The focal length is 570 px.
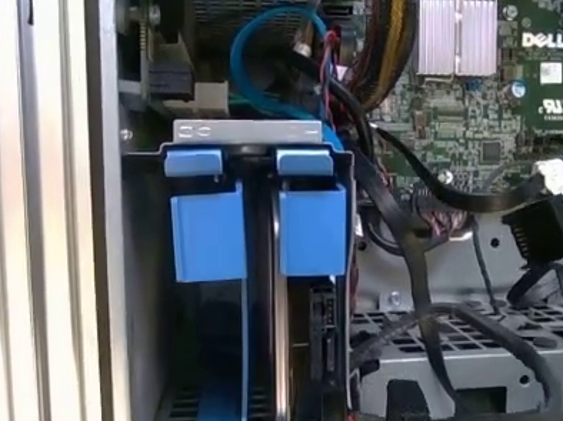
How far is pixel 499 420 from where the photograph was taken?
23.4cm

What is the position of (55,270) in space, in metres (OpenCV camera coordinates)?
(-0.127, 0.034, 0.323)

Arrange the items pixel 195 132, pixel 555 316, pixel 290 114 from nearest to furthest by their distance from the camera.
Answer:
pixel 195 132, pixel 290 114, pixel 555 316

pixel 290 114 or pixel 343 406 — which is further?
pixel 290 114

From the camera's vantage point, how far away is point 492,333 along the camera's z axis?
0.844 ft

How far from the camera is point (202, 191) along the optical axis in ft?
0.563

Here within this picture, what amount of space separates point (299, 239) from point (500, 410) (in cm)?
14.1

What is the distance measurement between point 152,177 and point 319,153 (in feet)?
0.186

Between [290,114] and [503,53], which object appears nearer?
[290,114]

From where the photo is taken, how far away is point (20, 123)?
317 millimetres

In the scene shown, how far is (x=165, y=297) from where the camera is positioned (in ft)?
0.788

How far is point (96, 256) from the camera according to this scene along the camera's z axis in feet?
0.518

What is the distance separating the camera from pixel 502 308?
31.2 centimetres

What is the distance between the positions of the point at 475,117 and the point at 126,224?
8.66 inches

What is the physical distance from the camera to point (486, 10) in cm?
29.8

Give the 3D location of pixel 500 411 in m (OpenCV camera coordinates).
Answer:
(0.097, 0.090, 0.242)

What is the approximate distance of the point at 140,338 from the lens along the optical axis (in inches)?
7.74

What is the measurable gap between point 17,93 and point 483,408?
0.943 feet

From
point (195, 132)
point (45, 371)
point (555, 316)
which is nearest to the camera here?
point (195, 132)

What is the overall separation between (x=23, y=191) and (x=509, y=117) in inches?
10.79

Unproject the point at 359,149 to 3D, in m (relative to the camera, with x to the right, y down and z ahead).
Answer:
(0.033, -0.025, 0.234)

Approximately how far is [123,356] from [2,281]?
0.639ft

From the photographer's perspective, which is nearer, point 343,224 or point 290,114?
point 343,224
